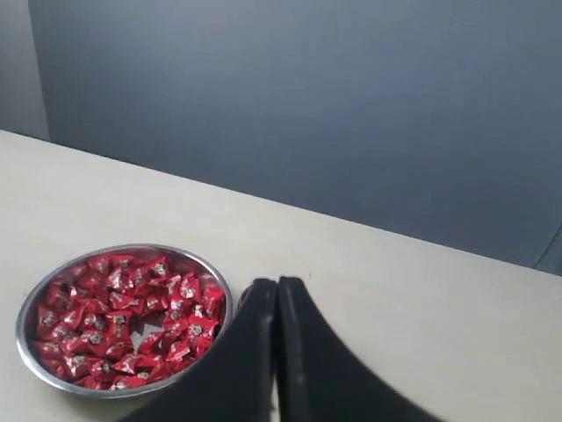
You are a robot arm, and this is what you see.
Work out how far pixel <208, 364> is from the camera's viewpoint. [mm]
about 75mm
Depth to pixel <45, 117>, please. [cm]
about 123.1cm
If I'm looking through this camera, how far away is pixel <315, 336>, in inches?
about 3.3in
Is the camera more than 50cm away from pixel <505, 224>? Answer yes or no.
yes
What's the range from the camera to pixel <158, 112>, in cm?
about 108.8cm
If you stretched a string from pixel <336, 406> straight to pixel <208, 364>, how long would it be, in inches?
about 1.0in
